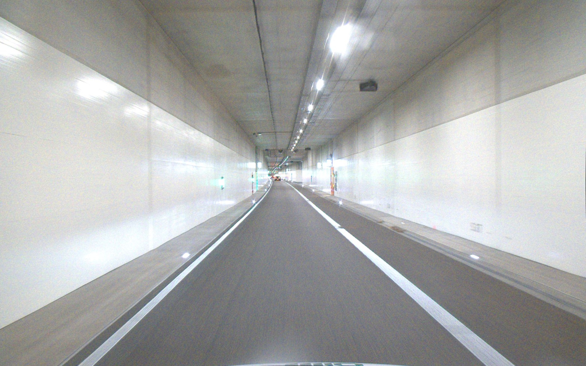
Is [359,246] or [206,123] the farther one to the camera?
[206,123]

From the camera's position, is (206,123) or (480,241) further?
(206,123)

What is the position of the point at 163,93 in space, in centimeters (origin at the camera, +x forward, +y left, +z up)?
(1154, 316, 194)

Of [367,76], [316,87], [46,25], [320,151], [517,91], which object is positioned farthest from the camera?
[320,151]

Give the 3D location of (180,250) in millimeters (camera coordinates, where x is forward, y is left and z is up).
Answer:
(10319, 2455, -1410)

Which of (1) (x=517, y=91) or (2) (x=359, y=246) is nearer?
(1) (x=517, y=91)

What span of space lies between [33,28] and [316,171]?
60.0 m

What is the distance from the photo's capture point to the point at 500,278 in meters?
7.67

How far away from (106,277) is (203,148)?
33.1 ft

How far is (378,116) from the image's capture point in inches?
943

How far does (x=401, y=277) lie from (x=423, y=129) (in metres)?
9.56

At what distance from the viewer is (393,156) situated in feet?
68.7

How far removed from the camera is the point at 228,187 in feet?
81.7

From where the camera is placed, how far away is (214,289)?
6.87 metres

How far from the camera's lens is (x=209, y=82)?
18.2 meters

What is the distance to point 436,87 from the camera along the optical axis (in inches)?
591

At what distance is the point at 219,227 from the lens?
1511 cm

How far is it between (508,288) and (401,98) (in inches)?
524

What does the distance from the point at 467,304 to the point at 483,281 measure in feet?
5.01

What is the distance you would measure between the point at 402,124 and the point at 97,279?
46.9ft

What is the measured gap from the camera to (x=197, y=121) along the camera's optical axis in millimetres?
16364

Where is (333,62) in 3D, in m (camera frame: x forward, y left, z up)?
(15.54, -1.12, 3.54)

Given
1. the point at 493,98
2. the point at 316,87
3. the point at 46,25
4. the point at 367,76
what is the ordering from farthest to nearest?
the point at 316,87 > the point at 367,76 > the point at 493,98 > the point at 46,25
